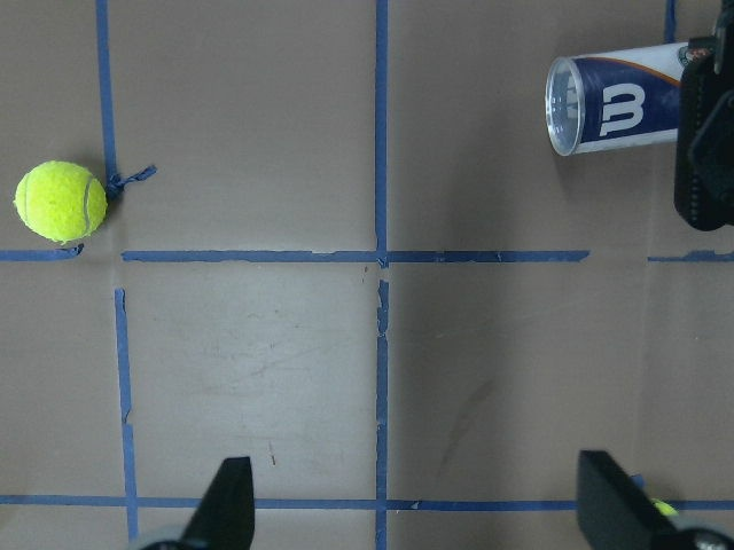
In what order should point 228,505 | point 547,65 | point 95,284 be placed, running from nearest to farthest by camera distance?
1. point 228,505
2. point 547,65
3. point 95,284

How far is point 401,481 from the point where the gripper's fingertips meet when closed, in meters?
0.374

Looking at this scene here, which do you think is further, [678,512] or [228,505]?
[678,512]

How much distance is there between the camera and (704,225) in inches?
10.75

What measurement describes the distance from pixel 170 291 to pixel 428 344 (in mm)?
241

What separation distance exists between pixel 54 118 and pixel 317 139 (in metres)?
0.232

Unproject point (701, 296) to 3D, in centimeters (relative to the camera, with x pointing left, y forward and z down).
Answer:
(-29.8, 47.9, 2.0)

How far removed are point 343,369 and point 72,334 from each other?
254mm

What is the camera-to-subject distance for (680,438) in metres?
0.497

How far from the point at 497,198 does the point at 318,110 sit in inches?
6.89

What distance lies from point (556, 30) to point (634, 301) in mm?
248

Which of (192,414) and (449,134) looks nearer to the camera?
(449,134)

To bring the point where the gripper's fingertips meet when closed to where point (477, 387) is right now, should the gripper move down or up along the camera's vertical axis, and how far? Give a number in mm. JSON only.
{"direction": "down", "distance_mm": 48}

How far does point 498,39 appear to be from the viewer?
452 millimetres

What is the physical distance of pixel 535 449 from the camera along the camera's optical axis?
0.501 metres

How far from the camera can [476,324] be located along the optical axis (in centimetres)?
48.5

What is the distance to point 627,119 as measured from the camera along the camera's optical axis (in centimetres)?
39.0

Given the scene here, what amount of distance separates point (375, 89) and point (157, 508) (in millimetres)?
445

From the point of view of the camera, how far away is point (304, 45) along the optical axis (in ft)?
1.491

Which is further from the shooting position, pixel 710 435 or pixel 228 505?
pixel 710 435

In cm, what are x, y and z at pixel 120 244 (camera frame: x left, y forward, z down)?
(22.7, 48.0, -2.7)

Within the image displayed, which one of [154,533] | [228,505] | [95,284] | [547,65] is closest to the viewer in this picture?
[228,505]

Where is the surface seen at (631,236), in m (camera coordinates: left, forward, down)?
(-0.231, 0.472, -0.033)

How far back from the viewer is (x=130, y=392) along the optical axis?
0.499 metres

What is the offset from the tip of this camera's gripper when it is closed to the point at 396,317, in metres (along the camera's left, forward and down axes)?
(-0.010, 0.325, -0.018)

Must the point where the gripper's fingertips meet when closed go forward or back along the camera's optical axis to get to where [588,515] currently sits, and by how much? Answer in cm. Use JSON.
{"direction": "back", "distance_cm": 2.2}

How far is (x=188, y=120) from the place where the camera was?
0.465 metres
